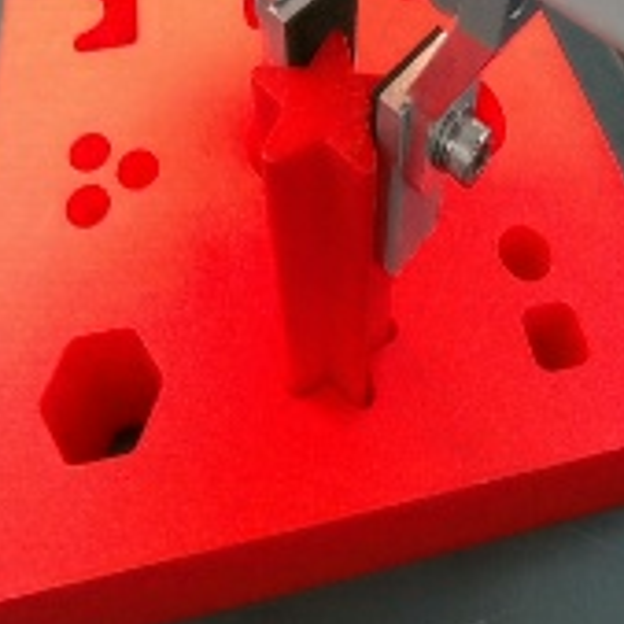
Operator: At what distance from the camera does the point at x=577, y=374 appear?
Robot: About 171 mm.
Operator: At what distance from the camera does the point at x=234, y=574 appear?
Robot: About 166 mm.
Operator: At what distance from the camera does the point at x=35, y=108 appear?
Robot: About 220 mm.
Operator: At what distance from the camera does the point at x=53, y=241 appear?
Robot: About 193 mm.
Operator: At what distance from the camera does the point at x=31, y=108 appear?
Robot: About 220 mm.
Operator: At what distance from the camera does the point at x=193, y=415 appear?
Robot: About 166 mm.
